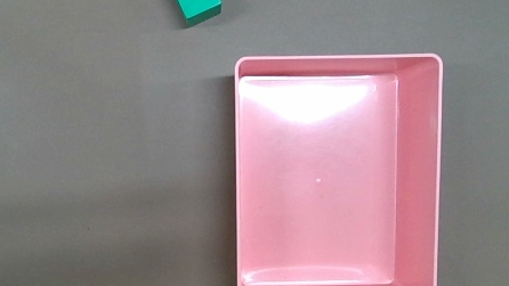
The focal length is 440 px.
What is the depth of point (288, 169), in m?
0.61
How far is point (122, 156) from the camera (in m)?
0.62
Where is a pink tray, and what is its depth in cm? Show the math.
Pixel: (339, 130)
Edge pixels: (237, 190), (438, 187)
Span in pixels = sqrt((438 - 237)^2 + (190 - 187)^2) = 201 px
Real span: about 25.2 cm
Distance = focal length * real span / span in pixels = 440 * 25.2 / 201 = 55.2 cm
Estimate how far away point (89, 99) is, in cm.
61.2
